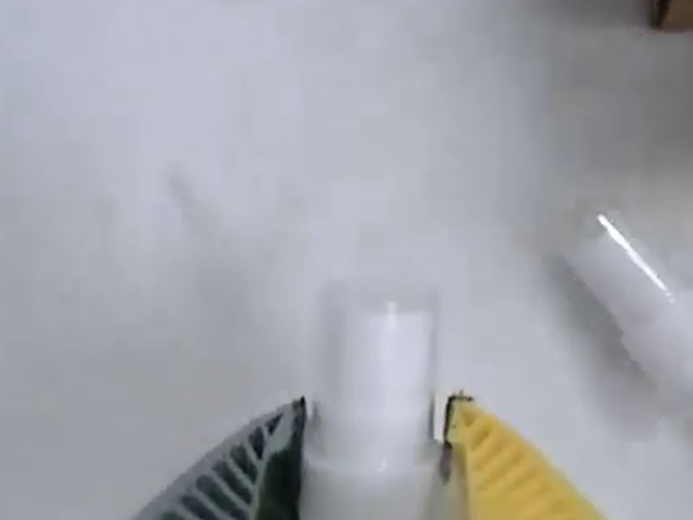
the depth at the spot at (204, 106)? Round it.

0.22 metres

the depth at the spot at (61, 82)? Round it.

0.24 metres

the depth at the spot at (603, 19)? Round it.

0.20 metres

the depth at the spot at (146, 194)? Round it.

0.23 metres

